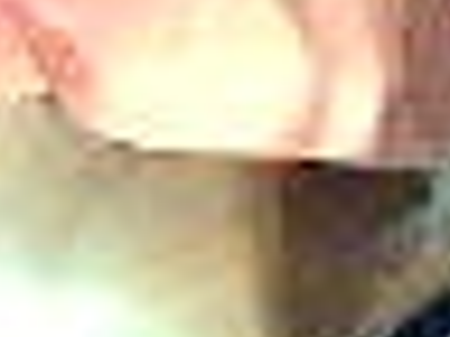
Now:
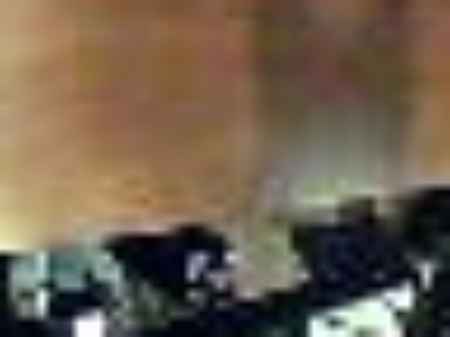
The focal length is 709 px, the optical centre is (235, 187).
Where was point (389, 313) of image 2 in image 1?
out of view
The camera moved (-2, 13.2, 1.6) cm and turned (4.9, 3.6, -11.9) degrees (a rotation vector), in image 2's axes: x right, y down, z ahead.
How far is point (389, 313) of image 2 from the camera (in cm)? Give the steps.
In image 1: out of view, so can't triangulate
Estimated depth ≈ 57.4 cm
